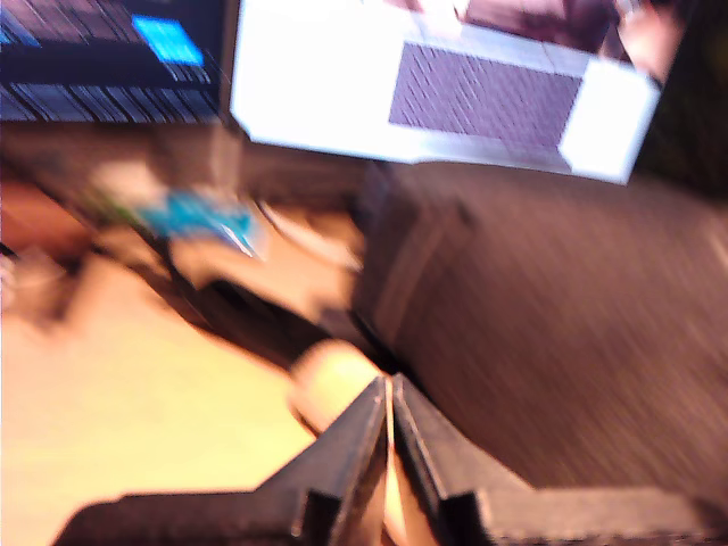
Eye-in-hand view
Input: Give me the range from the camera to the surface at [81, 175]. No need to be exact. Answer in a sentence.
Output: The surface at [81, 175] sits 54 centimetres from the camera.
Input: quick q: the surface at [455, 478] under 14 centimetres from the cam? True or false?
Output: True.
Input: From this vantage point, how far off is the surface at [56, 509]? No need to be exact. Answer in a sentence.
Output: From where the picture was taken, the surface at [56, 509] is about 28 centimetres away.
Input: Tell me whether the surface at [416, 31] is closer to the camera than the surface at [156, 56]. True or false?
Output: False.
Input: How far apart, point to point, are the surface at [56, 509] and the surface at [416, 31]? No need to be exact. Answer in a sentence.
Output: The distance from the surface at [56, 509] to the surface at [416, 31] is 55 centimetres.
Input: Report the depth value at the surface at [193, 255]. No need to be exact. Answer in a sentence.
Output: The estimated depth of the surface at [193, 255] from the camera is 55 centimetres.
